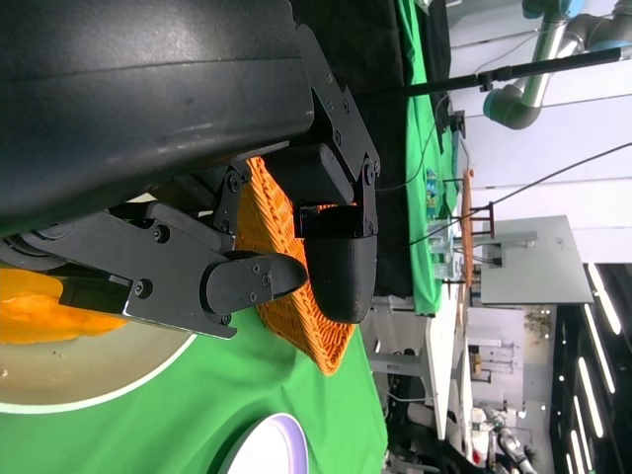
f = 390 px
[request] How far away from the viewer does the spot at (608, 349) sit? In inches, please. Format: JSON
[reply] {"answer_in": 167}
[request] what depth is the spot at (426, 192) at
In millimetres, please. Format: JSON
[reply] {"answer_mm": 1027}
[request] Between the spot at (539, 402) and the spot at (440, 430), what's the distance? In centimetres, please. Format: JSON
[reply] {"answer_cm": 398}
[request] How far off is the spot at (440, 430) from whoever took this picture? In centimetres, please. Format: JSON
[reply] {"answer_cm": 153}
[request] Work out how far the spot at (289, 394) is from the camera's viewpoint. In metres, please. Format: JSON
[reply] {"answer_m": 0.50}
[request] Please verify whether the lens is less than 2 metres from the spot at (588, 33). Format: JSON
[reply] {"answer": true}
